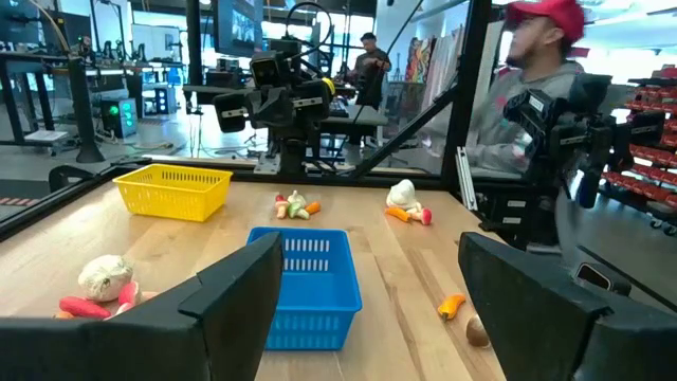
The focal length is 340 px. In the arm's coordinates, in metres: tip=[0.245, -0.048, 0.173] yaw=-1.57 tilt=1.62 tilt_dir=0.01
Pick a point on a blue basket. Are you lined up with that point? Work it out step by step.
Blue basket: at (321, 294)
Where the gripper would land if lowered straight down: below the picture
Offset right in the picture ≈ -0.021 m
Offset up in the picture ≈ 0.240 m
Picture right, in the arm's axes = (cos(yaw), sin(yaw)) = (cos(-1.57), sin(-1.57)) = (0.001, -1.000)
Picture up, in the arm's axes = (-sin(yaw), cos(yaw)) = (1.000, 0.001)
Move = offset right × picture right + offset up × picture up = -0.021 × (0.001, -1.000) + 0.240 × (1.000, 0.001) = (0.240, 0.021) m
Target = tip + move = (0.245, -0.048) + (0.240, 0.021) = (0.485, -0.027) m
Length of the move = √(0.240² + 0.021²) = 0.241 m
Lined up (within 0.02 m)? 0.241 ≥ 0.02, so no
